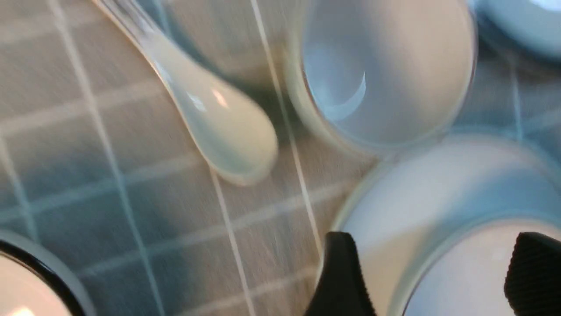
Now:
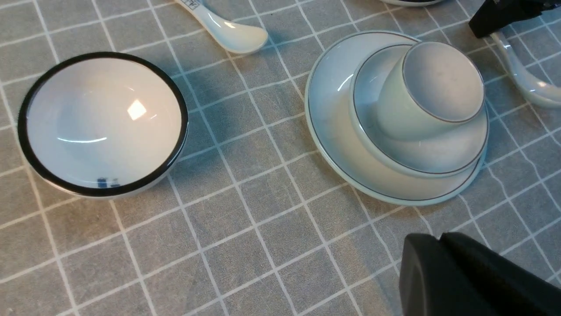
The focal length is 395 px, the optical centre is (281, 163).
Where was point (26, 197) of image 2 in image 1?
out of view
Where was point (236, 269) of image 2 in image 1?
out of view
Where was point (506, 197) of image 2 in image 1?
out of view
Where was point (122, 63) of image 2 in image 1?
out of view
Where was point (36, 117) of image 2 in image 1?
out of view
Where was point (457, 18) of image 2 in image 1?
out of view
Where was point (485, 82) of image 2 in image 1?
out of view
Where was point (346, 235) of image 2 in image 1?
out of view
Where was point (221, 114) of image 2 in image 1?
[173, 260]
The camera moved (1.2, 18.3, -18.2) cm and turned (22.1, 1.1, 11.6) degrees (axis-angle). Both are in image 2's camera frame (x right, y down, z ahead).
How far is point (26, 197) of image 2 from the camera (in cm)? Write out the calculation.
Same point in image 1: out of view, so can't triangulate
Depth by eye ~ 30.3 cm
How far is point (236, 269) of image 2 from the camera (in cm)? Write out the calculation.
Same point in image 1: out of view, so can't triangulate
Depth by eye ~ 31.6 cm
